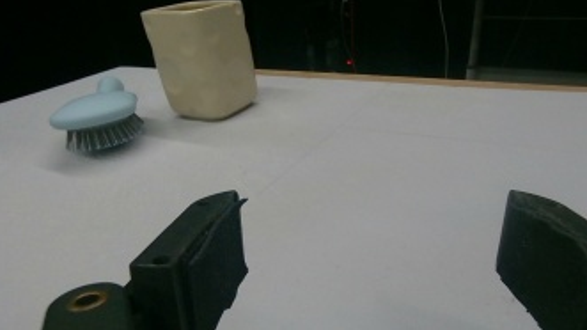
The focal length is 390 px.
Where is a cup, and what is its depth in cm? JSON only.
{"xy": [195, 31], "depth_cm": 35.5}
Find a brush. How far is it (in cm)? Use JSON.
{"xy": [98, 121], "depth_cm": 32.8}
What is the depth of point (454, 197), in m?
0.253
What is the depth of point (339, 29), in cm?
189.2
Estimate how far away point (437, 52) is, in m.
1.577
